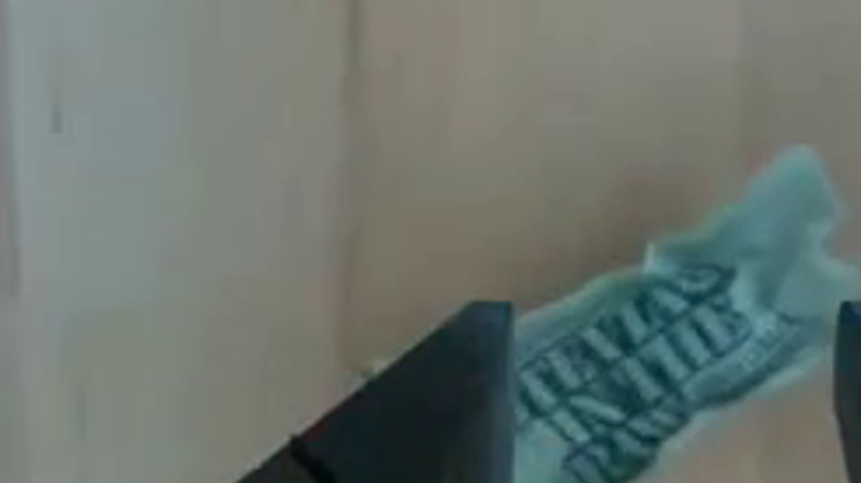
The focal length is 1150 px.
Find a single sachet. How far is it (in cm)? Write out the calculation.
Pixel: (670, 358)
Endpoints: (617, 272), (709, 417)
Size in pixels = √((709 - 617)² + (417 - 272)²) = 172 px
Physical size ≈ 1.8 cm
Depth = focal length × physical size / size in pixels = 1150 × 1.8 / 172 = 12.0 cm
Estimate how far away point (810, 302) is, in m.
0.123
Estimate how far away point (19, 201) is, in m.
0.140
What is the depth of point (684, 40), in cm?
13.2
